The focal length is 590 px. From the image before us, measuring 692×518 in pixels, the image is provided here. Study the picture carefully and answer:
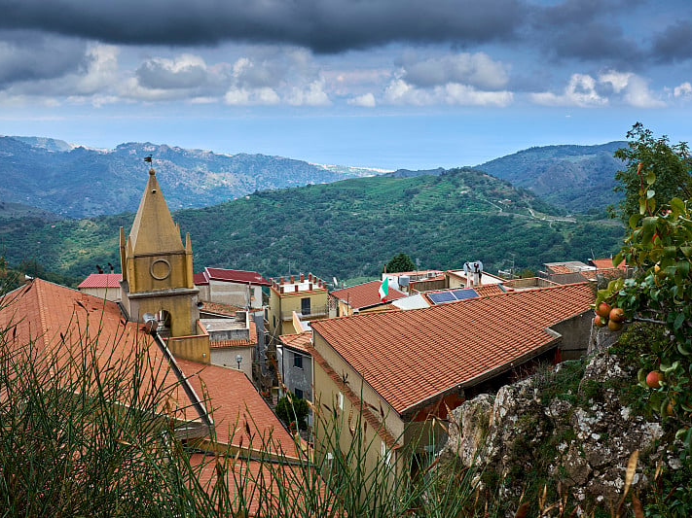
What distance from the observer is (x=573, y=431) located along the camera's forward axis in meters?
8.41

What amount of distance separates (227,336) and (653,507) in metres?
25.2

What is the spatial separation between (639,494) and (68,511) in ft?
20.2

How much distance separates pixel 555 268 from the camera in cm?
4528

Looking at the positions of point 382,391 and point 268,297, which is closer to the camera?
point 382,391

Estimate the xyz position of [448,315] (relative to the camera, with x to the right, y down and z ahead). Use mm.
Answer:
(2821, 1561, 16176)

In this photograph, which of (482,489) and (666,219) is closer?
(666,219)

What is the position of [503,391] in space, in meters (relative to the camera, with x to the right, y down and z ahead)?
(2.61, 2.19, 9.69)

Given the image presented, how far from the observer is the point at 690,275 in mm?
4455

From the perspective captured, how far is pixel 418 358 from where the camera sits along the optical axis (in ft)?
44.9

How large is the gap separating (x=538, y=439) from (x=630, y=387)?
1.59 meters

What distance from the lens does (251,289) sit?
161ft

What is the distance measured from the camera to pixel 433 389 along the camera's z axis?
38.8 ft

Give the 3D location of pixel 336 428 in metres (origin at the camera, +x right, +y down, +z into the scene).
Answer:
(-0.06, 1.01, 3.52)

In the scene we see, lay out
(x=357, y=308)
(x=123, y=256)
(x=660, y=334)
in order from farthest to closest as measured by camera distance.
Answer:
(x=357, y=308) → (x=123, y=256) → (x=660, y=334)

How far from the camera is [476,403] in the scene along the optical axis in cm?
1029

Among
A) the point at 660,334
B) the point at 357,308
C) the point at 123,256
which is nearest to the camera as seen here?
the point at 660,334

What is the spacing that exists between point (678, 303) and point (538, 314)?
31.8 feet

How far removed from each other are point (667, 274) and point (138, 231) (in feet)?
71.4

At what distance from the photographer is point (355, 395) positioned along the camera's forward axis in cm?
1407

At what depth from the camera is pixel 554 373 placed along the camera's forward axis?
9945 mm

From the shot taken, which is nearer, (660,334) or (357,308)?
(660,334)

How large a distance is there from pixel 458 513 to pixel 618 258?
2504 mm
